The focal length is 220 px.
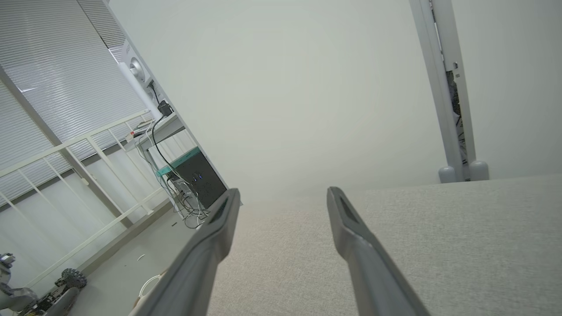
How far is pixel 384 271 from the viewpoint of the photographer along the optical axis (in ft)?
0.22

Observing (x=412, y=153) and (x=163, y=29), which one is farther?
(x=163, y=29)

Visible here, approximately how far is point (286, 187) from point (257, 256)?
0.50 metres

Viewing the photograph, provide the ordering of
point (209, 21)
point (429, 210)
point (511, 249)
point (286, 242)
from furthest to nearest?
point (209, 21) → point (286, 242) → point (429, 210) → point (511, 249)

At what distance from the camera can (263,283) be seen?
332 millimetres

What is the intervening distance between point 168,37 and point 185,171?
886mm

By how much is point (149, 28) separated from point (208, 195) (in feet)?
3.55

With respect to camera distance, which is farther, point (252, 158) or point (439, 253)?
point (252, 158)

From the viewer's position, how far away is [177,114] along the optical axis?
986 mm

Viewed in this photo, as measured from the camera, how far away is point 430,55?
46.4 cm

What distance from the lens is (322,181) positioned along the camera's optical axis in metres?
0.79

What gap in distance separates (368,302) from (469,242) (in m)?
0.26

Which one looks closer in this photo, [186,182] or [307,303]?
[307,303]

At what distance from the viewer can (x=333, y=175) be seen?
75.0cm

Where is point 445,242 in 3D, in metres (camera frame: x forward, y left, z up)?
(0.250, -0.197, -0.100)

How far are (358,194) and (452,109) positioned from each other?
0.31 meters

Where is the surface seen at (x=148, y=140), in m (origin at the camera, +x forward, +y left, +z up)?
(1.344, 0.820, 0.109)

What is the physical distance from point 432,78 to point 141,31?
1.01 meters

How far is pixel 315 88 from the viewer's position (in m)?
0.63

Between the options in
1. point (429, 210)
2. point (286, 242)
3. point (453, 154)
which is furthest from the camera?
point (453, 154)

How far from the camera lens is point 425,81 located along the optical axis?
488 millimetres

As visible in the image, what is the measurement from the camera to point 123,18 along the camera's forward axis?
83.3 cm

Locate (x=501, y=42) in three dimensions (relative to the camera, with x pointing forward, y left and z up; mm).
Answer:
(394, -433, 225)
